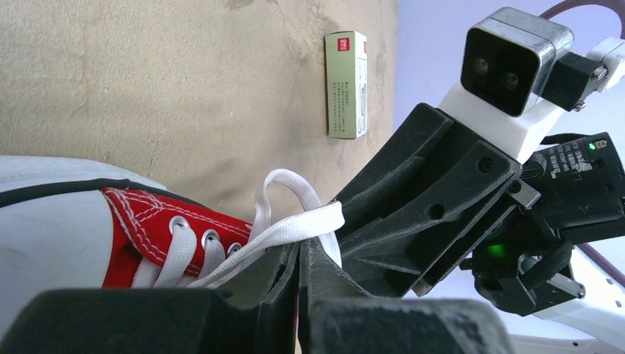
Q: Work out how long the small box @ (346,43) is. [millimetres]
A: 109 mm
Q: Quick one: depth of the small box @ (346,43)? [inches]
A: 13 in
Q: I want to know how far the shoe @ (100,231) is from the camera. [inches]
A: 4 in
